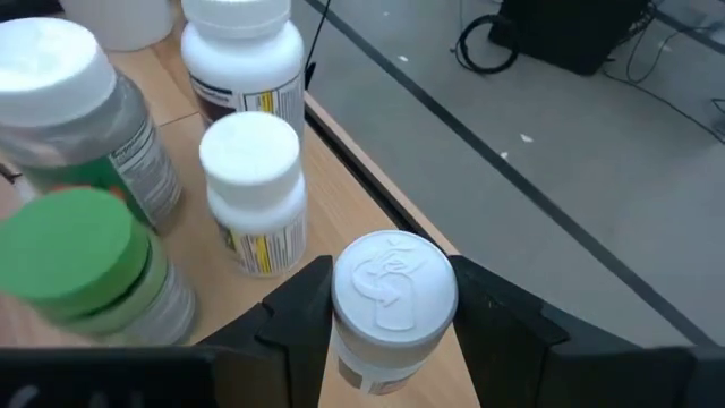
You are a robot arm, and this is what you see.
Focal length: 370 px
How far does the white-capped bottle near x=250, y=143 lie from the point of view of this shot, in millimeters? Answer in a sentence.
Along the camera's viewing axis, the white-capped bottle near x=250, y=143 is 163 millimeters out.
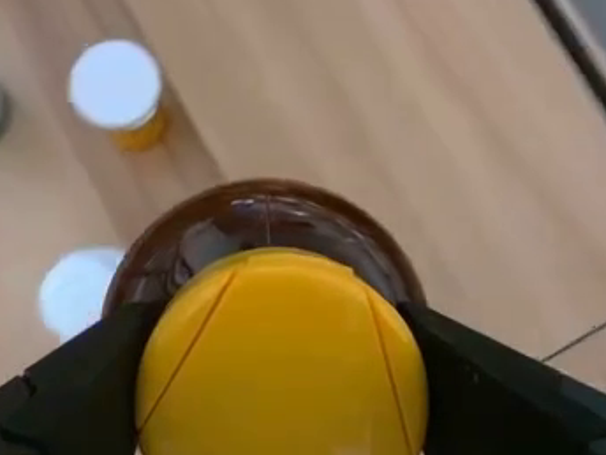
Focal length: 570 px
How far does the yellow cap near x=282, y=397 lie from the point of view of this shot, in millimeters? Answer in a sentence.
Along the camera's viewing axis, the yellow cap near x=282, y=397 is 85 millimeters out.
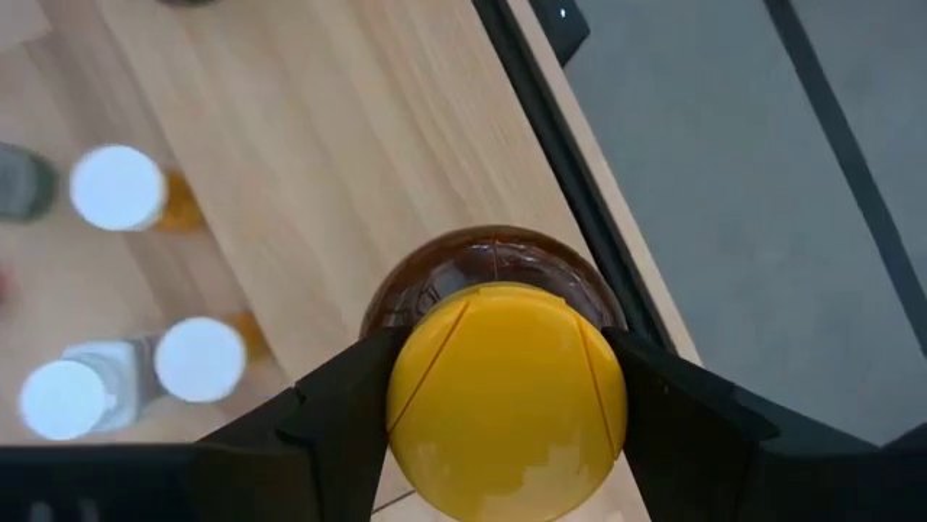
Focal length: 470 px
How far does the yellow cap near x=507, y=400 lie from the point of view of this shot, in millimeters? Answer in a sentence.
Along the camera's viewing axis, the yellow cap near x=507, y=400 is 85 millimeters out.
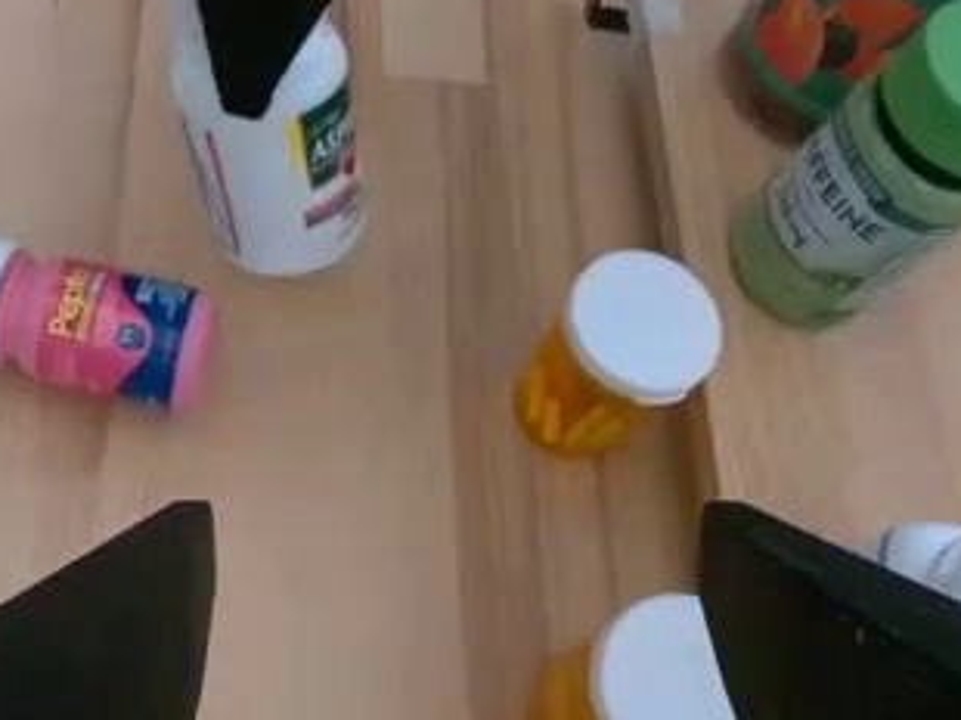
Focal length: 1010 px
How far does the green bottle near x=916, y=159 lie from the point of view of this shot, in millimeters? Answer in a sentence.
Along the camera's viewing axis, the green bottle near x=916, y=159 is 250 millimeters out.
